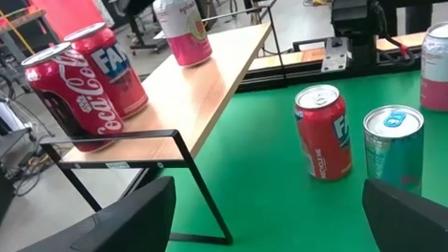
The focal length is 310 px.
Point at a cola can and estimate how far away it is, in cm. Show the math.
Pixel: (66, 85)
Edge pixels: (49, 110), (98, 80)
Size in the image = √((98 - 49)² + (110 - 80)²) = 57 px
Real size ≈ 6.4 cm
Distance from the camera = focal length · real size / size in the image = 310 · 6.4 / 57 = 34.8 cm
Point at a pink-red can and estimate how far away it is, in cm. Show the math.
Pixel: (174, 6)
Edge pixels: (165, 34), (201, 18)
Size in the image = √((201 - 165)² + (34 - 18)²) = 39 px
Real size ≈ 6.3 cm
Distance from the camera = focal length · real size / size in the image = 310 · 6.3 / 39 = 50.1 cm
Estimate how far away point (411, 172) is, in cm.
29.5
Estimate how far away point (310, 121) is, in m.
0.379
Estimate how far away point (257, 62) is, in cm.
81.3
